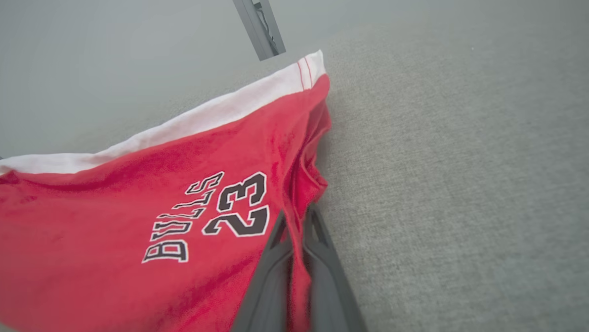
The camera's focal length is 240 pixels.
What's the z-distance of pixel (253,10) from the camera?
21.6 inches
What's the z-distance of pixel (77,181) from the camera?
6.6 inches
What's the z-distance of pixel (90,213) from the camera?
5.7 inches
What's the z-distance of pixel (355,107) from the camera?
6.6 inches
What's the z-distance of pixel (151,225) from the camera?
4.9 inches
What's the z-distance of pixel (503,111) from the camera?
4.9 inches
